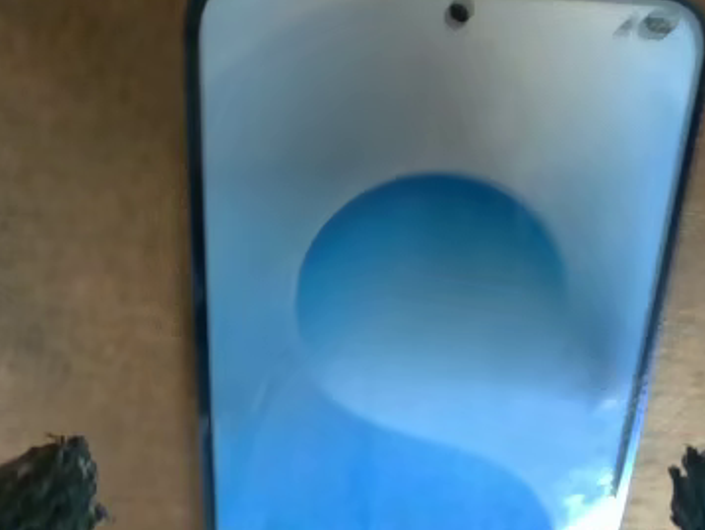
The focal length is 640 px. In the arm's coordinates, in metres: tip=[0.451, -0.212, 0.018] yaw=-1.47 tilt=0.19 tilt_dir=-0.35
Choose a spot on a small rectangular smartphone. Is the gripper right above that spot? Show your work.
Small rectangular smartphone: at (446, 115)
Spot straight below the gripper: (383, 420)
Offset right in the picture ≈ 0.009 m
Offset up in the picture ≈ 0.052 m
Picture right, in the arm's axes = (cos(yaw), sin(yaw)) = (cos(-1.47), sin(-1.47)) = (0.101, -0.995)
Picture up, in the arm's axes = (-sin(yaw), cos(yaw)) = (0.995, 0.101)
Move = offset right * picture right + offset up * picture up = 0.009 * (0.101, -0.995) + 0.052 * (0.995, 0.101) = (0.053, -0.004) m
Target = tip + move = (0.451, -0.212) + (0.053, -0.004) = (0.504, -0.216) m
Length of the move = sqrt(0.053^2 + (-0.004)^2) = 0.053 m
Lined up (within 0.02 m)? 0.053 >= 0.02, so no
